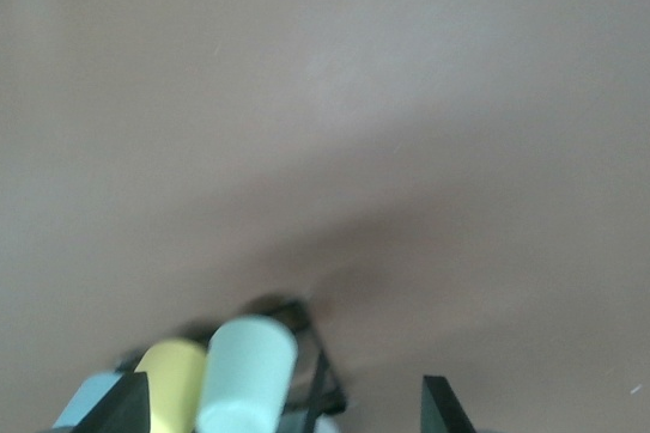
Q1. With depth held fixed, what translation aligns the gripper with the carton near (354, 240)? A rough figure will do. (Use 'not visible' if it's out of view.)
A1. not visible

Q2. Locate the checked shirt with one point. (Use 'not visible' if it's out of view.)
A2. not visible

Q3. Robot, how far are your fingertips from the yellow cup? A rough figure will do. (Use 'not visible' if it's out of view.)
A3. 23 cm.

